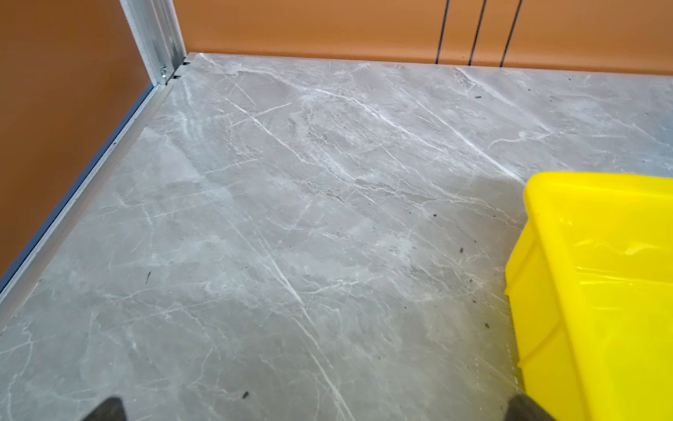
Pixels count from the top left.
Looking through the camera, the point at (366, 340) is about 23.8 centimeters away.
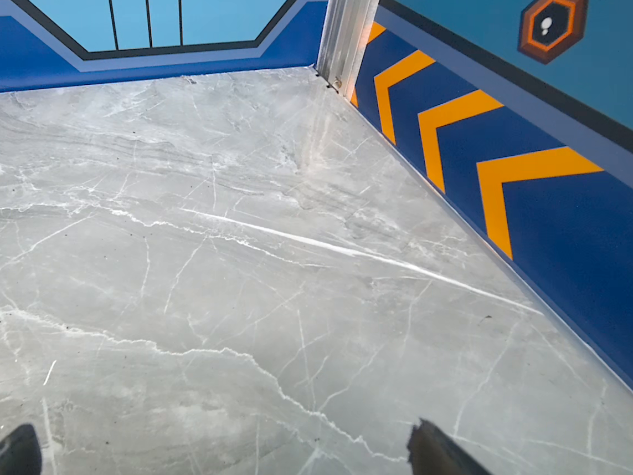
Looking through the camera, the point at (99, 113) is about 30.6 centimeters away.
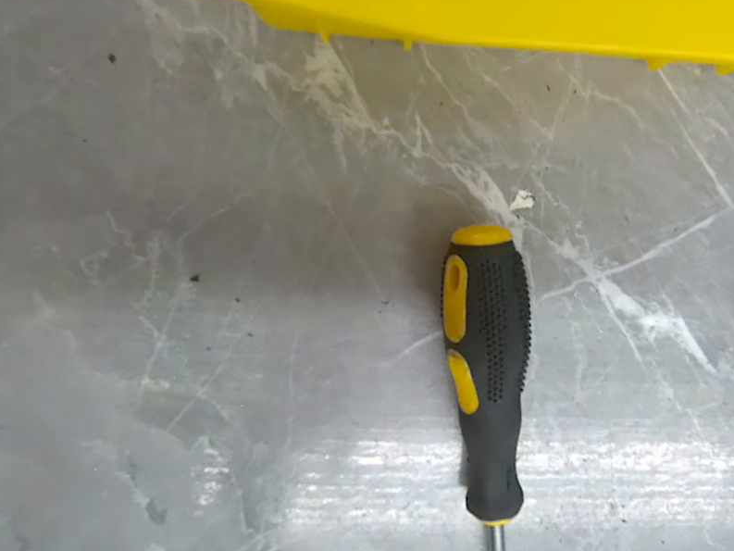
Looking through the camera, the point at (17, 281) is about 19.8 centimeters away.
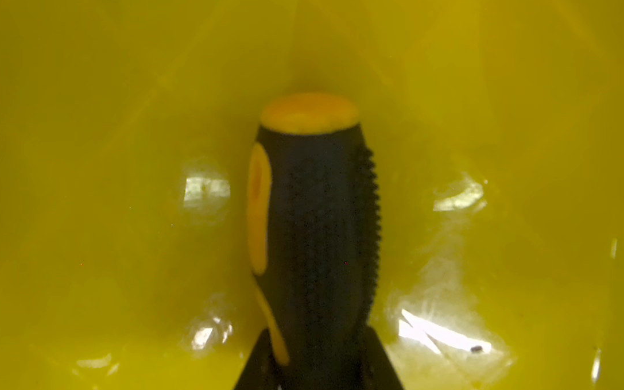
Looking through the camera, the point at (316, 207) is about 7.0 centimeters away.
